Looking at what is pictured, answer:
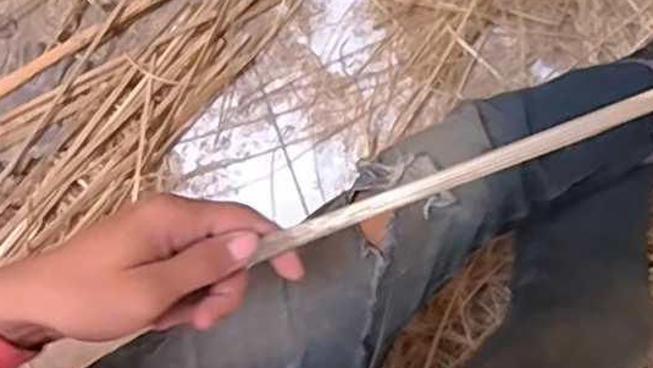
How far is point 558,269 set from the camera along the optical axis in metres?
0.693

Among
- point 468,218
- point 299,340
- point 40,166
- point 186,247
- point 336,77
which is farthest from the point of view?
point 336,77

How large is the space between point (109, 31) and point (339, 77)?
33.3 centimetres

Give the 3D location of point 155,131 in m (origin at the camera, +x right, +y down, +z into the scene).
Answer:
(-0.232, -0.071, 0.938)

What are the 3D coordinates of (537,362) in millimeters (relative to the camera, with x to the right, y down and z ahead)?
(172, 147, 588)

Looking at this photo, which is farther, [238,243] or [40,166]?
[40,166]

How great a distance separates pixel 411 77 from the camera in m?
1.017

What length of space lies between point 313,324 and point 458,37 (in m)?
0.605

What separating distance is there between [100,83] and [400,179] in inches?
21.23

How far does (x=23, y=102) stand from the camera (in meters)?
0.927

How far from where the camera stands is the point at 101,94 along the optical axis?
3.078 ft

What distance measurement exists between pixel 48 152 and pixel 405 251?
0.557 metres

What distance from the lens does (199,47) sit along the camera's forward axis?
3.228 feet

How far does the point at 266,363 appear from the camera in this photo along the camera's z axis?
516 millimetres

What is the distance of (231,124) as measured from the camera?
0.971 meters

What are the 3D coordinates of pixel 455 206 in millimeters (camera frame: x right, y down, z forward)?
(102, 18, 571)

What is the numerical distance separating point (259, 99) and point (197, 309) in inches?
25.35

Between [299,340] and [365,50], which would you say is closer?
[299,340]

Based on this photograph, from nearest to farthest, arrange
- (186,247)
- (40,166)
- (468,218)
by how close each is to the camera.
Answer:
(186,247) < (468,218) < (40,166)

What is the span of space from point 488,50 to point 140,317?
79.9 cm

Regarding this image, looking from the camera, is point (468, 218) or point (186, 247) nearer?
point (186, 247)

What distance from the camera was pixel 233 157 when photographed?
37.79 inches

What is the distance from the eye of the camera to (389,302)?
1.868 feet
